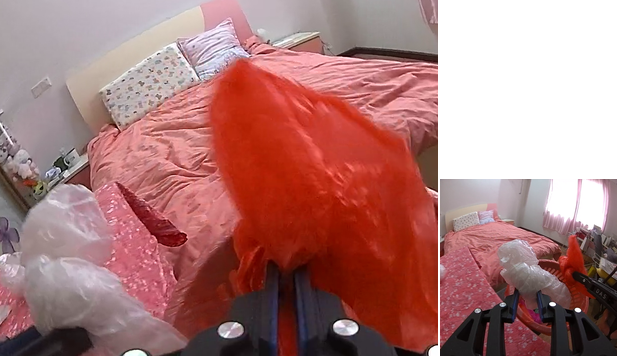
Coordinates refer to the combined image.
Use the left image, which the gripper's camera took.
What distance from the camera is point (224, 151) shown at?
121mm

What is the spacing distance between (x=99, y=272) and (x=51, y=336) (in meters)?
0.042

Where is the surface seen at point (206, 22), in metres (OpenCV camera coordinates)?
(-0.150, -1.226, 2.249)

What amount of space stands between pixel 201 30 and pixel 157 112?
78.1 centimetres

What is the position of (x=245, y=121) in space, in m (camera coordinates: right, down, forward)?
(0.010, -0.022, 0.119)

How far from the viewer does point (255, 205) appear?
112mm

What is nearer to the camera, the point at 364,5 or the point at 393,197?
the point at 393,197

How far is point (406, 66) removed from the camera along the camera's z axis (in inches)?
38.47

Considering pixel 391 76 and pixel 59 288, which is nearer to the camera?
pixel 59 288

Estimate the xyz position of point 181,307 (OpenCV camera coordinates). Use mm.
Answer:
(-36, 110, 251)

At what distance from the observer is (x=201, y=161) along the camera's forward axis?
3.537 ft

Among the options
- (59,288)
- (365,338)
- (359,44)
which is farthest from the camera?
(359,44)

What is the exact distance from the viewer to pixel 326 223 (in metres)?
0.104

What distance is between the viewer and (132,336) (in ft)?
0.377

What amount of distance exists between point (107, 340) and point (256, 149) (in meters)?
0.103

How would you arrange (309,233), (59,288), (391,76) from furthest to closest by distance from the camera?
(391,76), (59,288), (309,233)

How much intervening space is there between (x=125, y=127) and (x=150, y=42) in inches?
27.10

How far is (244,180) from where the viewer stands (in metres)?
0.116

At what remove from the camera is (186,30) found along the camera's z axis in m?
2.223

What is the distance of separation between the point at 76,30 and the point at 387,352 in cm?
258.9

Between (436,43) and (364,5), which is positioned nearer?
(436,43)

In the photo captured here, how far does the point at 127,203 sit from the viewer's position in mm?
553

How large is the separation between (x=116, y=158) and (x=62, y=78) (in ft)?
3.490
